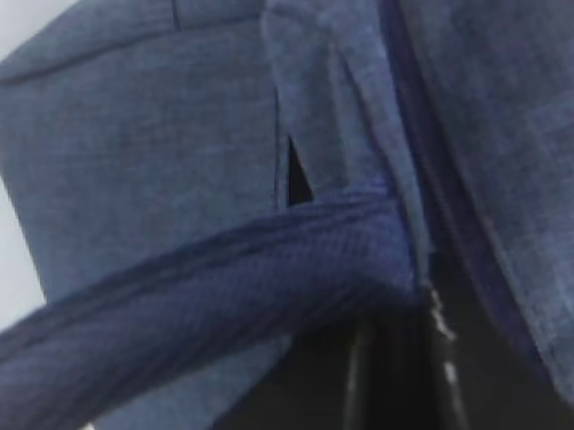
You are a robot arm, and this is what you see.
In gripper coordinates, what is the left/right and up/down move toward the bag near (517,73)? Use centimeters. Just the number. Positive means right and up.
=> [2.3, 3.9]
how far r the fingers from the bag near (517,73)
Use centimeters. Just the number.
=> 4.8
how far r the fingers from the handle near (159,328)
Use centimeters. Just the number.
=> 4.6
